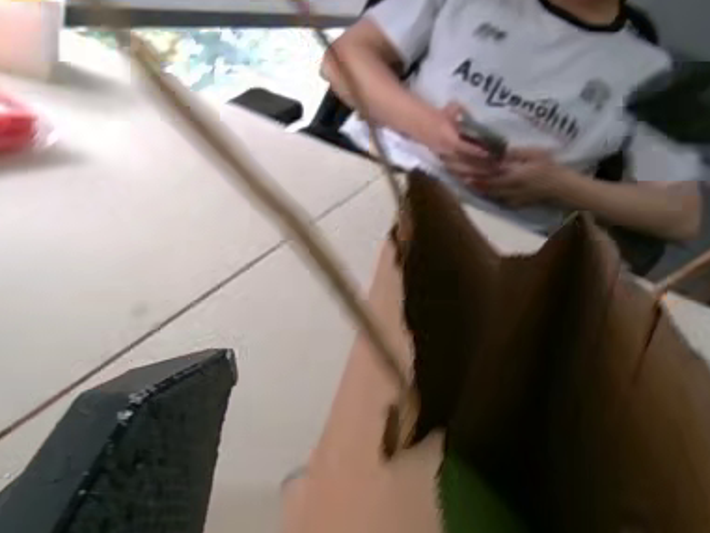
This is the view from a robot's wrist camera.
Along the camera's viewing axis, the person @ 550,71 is 114.1 cm out.
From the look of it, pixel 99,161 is 54.1 cm from the camera.
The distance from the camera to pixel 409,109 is 108.5 cm.
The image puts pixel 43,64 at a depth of 64.5 cm.
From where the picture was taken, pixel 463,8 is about 115.9 cm away.
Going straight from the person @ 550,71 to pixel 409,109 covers 24.3 cm.
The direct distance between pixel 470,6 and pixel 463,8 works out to 1.2 cm.
